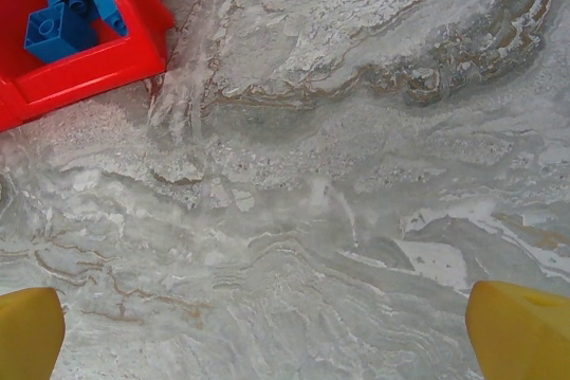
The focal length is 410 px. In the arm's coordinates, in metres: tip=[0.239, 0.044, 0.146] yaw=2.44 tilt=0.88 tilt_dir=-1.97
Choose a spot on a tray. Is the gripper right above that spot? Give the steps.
Tray: pixel (79, 74)
Going straight down, the gripper lands at: (353, 310)
Gap right in the picture ≈ -0.161 m
Gap up in the picture ≈ 0.150 m
Picture right, in the arm's axes = (cos(yaw), sin(yaw)) = (cos(2.44), sin(2.44)) = (-0.764, 0.645)
Picture up, in the arm's axes = (-sin(yaw), cos(yaw)) = (-0.645, -0.764)
Move = gap right × picture right + gap up × picture up = -0.161 × (-0.764, 0.645) + 0.150 × (-0.645, -0.764) = (0.026, -0.218) m
Goal = tip + move = (0.239, 0.044) + (0.026, -0.218) = (0.265, -0.174) m
Length of the move = √(0.026² + (-0.218)²) = 0.220 m
Lined up (within 0.02 m)? 0.220 ≥ 0.02, so no
